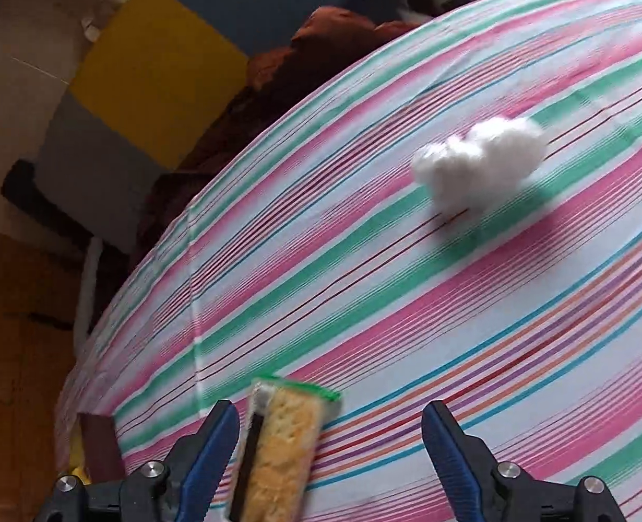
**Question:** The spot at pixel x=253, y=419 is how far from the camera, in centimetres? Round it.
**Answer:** Around 17 centimetres.

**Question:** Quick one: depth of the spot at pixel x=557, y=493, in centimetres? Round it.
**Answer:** Around 5 centimetres.

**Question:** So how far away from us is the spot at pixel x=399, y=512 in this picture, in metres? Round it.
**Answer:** Around 0.12 metres.

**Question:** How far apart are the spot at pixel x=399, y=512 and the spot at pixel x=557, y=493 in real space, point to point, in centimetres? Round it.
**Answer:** Around 9 centimetres.

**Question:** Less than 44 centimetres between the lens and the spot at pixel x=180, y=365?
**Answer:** Yes.

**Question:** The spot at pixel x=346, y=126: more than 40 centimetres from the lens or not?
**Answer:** No.

